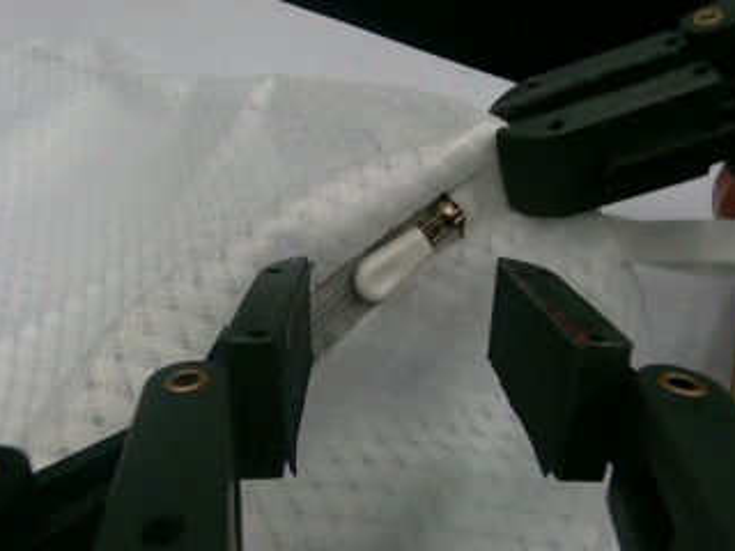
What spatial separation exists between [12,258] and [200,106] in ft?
0.36

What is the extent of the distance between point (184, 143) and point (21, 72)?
10.7 centimetres

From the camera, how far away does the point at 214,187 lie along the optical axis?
190 millimetres

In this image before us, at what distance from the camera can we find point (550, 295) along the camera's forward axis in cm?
8.3

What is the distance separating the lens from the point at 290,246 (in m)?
0.11

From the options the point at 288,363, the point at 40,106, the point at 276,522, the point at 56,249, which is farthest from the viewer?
the point at 40,106

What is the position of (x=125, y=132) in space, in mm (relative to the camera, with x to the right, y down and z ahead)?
(-108, -64, 218)

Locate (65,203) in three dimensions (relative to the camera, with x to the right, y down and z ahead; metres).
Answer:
(-0.115, -0.028, 0.185)

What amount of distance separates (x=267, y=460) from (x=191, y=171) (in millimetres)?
158

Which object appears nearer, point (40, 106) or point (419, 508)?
point (419, 508)

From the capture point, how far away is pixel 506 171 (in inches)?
4.44

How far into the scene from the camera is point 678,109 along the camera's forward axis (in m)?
0.09

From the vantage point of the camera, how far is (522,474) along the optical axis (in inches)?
5.49

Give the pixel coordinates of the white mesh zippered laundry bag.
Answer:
(74, 230)

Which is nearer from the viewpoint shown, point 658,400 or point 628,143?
point 658,400

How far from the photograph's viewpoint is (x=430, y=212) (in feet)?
0.40

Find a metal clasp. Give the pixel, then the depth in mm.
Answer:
[444,219], 122 mm

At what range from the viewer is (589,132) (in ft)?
0.32
